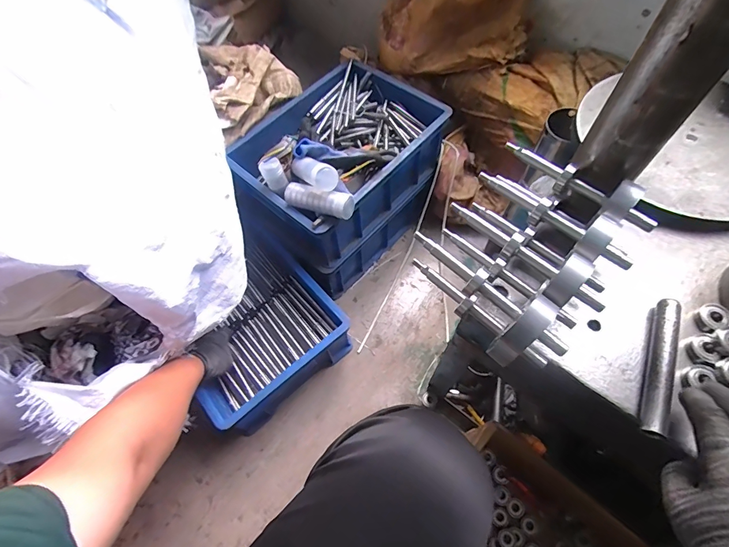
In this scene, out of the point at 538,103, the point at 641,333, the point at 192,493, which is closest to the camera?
the point at 641,333

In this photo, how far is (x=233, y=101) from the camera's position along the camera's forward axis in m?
0.800

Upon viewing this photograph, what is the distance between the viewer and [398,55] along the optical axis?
3.041 feet

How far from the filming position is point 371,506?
1.029ft

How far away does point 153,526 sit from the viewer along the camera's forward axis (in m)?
0.714

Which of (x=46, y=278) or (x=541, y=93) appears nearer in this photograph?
(x=46, y=278)

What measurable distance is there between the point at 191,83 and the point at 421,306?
25.15 inches

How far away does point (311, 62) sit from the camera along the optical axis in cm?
141.4

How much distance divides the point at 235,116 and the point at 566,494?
95.3cm

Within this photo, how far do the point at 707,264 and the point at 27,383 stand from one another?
0.794 meters

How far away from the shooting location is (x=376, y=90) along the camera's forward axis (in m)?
0.906

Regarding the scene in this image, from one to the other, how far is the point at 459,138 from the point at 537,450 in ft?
2.276

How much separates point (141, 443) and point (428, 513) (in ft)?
1.014

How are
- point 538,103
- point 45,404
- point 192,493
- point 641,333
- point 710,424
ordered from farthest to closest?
point 538,103 > point 192,493 > point 45,404 > point 641,333 > point 710,424

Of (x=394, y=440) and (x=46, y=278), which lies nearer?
(x=394, y=440)

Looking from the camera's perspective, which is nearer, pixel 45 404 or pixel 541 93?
pixel 45 404

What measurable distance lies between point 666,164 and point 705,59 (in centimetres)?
23.5

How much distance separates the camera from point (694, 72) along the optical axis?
0.970ft

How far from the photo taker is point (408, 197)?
89.4 centimetres

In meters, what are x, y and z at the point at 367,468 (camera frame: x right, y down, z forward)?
(0.002, 0.161, 0.320)

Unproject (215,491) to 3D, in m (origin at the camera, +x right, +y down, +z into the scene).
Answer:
(-0.289, 0.423, 0.749)

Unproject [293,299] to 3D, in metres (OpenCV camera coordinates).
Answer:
(-0.154, 0.057, 0.837)

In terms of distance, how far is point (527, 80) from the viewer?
0.860m
